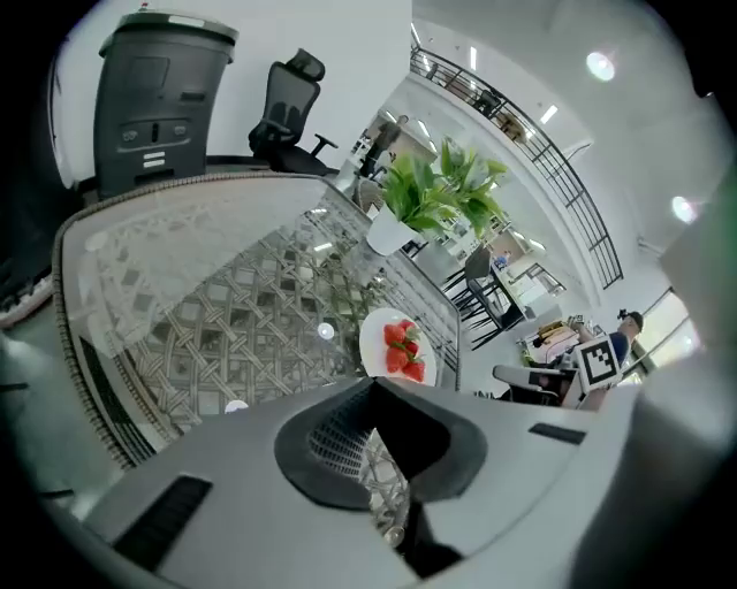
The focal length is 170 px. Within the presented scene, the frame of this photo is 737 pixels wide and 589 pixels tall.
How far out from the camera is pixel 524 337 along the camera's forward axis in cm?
359.8

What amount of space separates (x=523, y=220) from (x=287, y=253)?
5.120 m

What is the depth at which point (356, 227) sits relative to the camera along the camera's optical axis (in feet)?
1.441

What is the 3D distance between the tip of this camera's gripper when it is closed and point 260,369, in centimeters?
12.9

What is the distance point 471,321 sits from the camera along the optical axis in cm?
230.3

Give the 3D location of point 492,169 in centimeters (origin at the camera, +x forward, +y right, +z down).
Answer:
(25.9, 24.0, -24.6)

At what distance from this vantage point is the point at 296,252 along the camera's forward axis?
0.271 meters

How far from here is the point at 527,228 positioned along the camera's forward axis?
10.632 feet

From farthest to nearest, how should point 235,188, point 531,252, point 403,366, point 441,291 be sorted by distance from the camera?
point 531,252 → point 441,291 → point 235,188 → point 403,366

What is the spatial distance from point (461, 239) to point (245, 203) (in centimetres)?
425.6

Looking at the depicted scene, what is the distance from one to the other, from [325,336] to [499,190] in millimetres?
4957

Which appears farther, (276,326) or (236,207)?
(236,207)

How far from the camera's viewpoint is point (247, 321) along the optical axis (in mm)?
168

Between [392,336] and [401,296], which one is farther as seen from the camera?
[401,296]

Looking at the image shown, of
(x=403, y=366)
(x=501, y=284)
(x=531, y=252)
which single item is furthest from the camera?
(x=531, y=252)

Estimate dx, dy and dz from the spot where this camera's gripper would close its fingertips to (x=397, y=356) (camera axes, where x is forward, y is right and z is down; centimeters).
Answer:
(11.7, 2.9, 3.2)

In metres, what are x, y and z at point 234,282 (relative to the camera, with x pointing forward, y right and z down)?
(0.180, -0.166, -0.013)

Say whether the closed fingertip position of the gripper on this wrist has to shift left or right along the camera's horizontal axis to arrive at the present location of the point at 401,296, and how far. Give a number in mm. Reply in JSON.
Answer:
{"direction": "right", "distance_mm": 60}

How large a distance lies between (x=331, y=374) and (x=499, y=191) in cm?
499.4

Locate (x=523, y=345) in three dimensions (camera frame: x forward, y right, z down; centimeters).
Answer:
(356.7, 396.5, 136.8)

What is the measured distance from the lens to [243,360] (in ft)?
0.476

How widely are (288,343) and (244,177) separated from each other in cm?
36.2

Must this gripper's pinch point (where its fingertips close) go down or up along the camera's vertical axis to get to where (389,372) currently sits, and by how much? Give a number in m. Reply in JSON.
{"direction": "down", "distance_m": 0.053}

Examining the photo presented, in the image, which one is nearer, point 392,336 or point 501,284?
point 392,336

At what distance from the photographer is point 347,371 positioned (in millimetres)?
211

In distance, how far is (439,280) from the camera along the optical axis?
7.953 ft

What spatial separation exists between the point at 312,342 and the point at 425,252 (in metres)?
2.812
